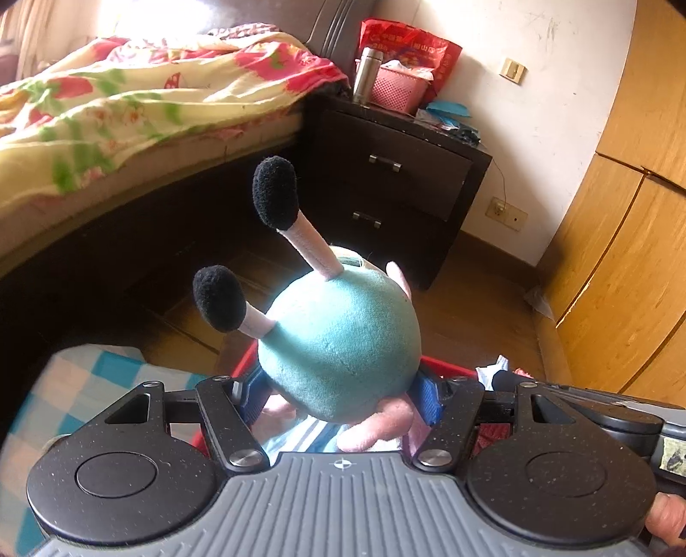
Are the camera and the plush pig toy at (338, 346) separated by more than 45 millimeters? Return JSON. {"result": true}
Compute the norm of the vector from the dark nightstand at (395, 180) to pixel (141, 166). In millimeters, please. Return JSON. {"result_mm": 668}
If I'm looking through this camera, how far away is the dark nightstand at (395, 180)? In millimeters, please. Return JSON. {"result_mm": 870}
What's the depth to the bed at (129, 107)? In millimeters, please. Return JSON. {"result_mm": 368}
ok so pixel (273, 52) and the blue-and-white checked cloth at (85, 372), which one is further away from the camera in this shot
Return JSON. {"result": "pixel (273, 52)"}
Estimate the distance from the camera to pixel (536, 353). In millimeters, please. Return JSON. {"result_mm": 943}
By how much does the camera's distance to pixel (269, 290) exceed its distance to pixel (141, 166)? In millimeters, please. Return JSON. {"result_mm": 445}
